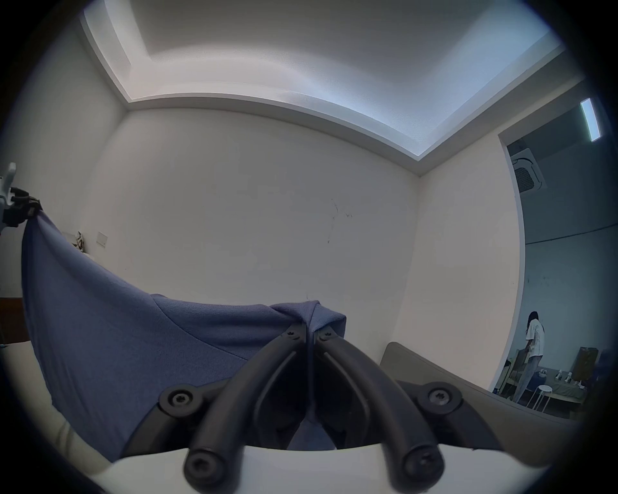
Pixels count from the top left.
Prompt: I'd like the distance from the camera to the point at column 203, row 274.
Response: About 1027 millimeters.

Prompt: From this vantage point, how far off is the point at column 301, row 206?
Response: About 1167 millimeters.

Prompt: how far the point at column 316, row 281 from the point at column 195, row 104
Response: About 1834 millimeters.

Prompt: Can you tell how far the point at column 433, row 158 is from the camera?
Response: About 1100 millimeters.

